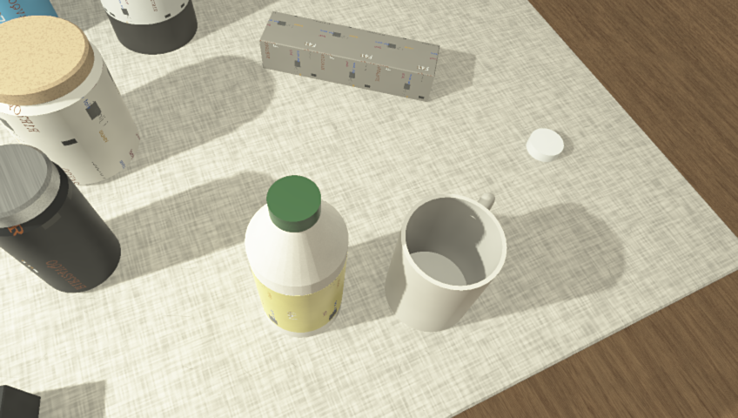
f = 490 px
**Question:** Measure the jar near <63, 98> to the cap near <545, 144>, straight line. No need to be exact.
**Answer:** 0.43 meters

**Question:** Guess how far the jar near <63, 98> is from the lens. No need to be exact.
**Answer:** 0.37 meters

**Question:** Please report the distance between the lens and the surface at <79, 233>. No need to be exact.
**Answer:** 0.35 meters

**Question:** Out of the surface at <659, 138> and the surface at <229, 63>, which one is the farther away?
**Answer:** The surface at <659, 138>

**Question:** For this photo, is the mug near <447, 256> or the box near <349, 56> closer to the camera?
**Answer:** The mug

**Question:** What is the depth value of the cap near <545, 144>? No need to be exact.
**Answer:** 0.50 meters

